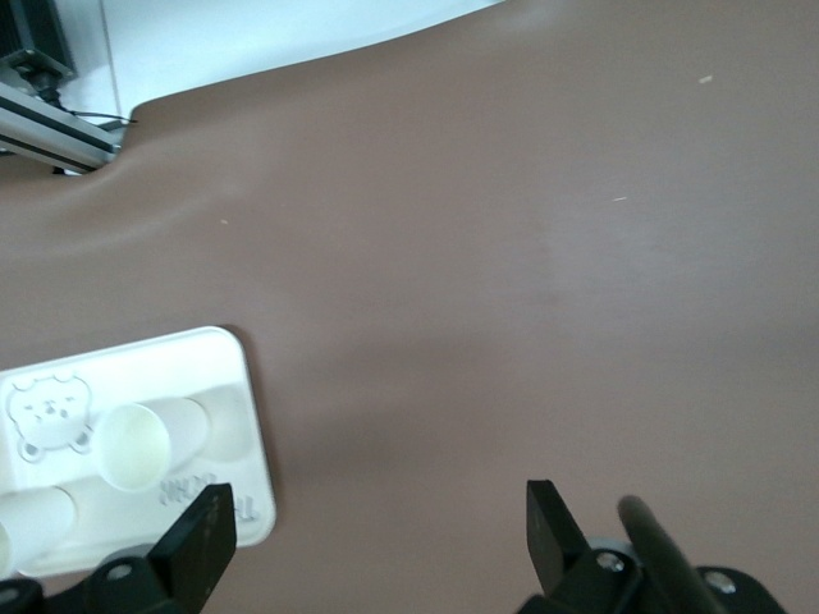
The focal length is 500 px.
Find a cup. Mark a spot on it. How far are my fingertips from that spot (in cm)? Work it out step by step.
Where the fingertips would meet: at (380, 489), depth: about 16.4 cm
Cup: at (143, 440), depth: about 44.1 cm
Forward = object depth - fingertip depth = 44.1 - 16.4 = 27.7 cm
Right of the fingertips: about -23.0 cm
Down from the fingertips: about 5.8 cm
Straight-line distance = sqrt(forward^2 + right^2 + down^2) = sqrt(27.7^2 + (-23.0)^2 + 5.8^2) = 36.5 cm
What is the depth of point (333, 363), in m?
0.481
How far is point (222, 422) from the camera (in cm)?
49.6
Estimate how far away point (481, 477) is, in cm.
45.9
